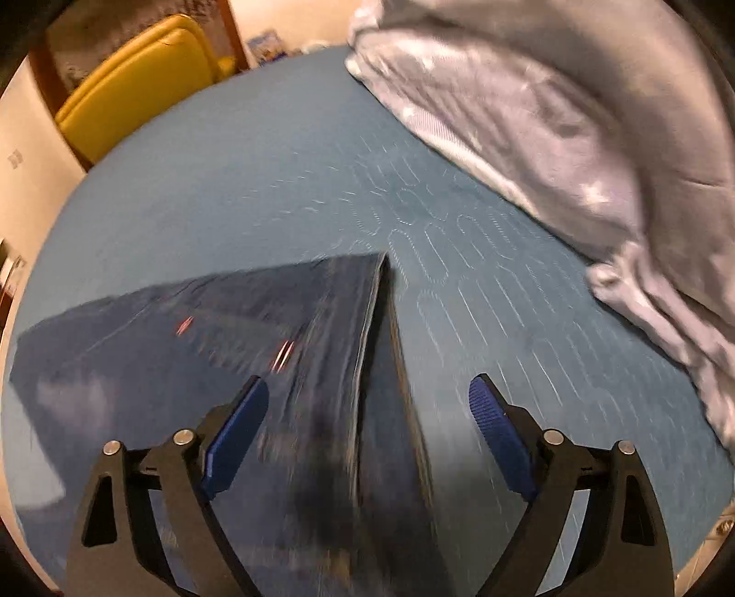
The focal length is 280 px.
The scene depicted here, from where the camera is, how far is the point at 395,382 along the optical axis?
0.578 feet

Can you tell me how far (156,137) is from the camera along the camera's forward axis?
558 mm

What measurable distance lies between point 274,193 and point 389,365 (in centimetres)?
24.1

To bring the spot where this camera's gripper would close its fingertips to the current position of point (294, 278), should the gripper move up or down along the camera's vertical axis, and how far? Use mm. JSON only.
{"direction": "up", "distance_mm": 57}

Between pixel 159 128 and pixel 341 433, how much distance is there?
106.1 cm

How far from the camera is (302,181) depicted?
303mm

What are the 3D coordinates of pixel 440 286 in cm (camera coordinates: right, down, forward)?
(5.5, -1.4, 21.9)

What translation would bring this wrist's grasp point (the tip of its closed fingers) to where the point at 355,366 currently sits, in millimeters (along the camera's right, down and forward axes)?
(-10, 1, 41)

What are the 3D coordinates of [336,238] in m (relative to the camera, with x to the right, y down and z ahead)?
(-0.031, -0.061, 0.253)

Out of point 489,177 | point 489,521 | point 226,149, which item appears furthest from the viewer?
point 226,149

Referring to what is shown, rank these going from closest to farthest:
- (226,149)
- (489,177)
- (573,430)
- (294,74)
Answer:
(573,430) < (489,177) < (226,149) < (294,74)

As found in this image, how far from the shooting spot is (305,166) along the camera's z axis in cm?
32.0

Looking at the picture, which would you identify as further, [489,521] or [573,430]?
[573,430]

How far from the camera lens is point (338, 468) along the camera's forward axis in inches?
5.44

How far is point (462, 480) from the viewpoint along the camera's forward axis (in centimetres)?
14.9

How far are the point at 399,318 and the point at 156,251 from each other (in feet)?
1.023

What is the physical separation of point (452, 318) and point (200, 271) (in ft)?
0.801

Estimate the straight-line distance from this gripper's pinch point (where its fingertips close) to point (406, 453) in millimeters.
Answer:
58

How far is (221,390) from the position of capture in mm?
171

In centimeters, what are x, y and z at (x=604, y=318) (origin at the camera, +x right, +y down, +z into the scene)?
(20.9, 1.2, 18.8)

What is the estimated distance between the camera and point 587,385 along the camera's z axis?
0.165 meters

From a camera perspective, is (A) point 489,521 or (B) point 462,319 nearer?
(A) point 489,521

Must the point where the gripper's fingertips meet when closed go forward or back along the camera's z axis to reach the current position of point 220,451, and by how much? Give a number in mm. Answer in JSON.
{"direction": "back", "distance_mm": 62}

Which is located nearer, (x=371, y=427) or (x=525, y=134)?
(x=371, y=427)

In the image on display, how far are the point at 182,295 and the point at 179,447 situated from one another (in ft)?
0.672

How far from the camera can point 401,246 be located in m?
0.242

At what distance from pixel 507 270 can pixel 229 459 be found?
0.233 meters
